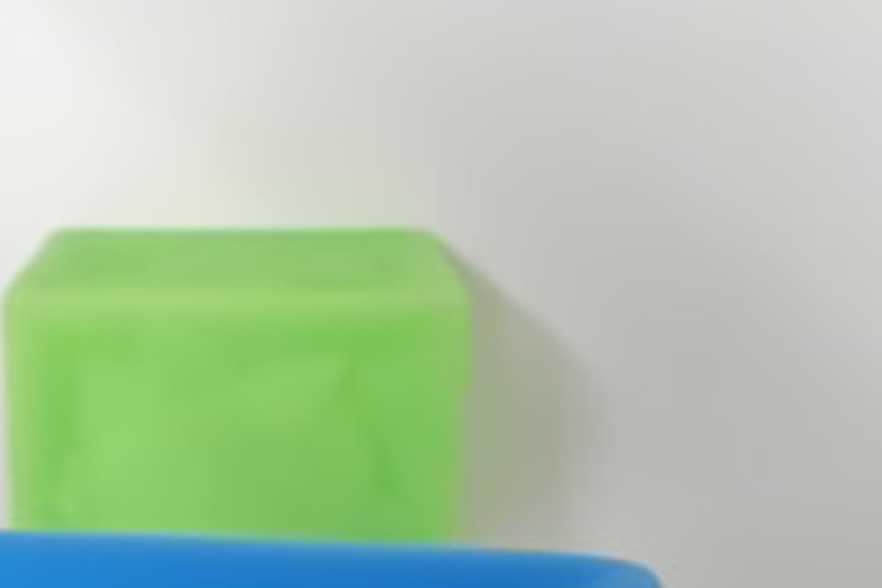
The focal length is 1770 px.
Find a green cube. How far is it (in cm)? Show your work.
Position in the image: (246, 383)
Opposite edges: (8, 386), (463, 386)
Span in pixels = 463 - 8 = 455 px
Real span ≈ 5.2 cm
Depth = focal length * real span / span in pixels = 1770 * 5.2 / 455 = 20.2 cm
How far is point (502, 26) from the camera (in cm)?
24.1
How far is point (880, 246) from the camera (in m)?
0.249
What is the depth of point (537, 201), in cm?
24.7
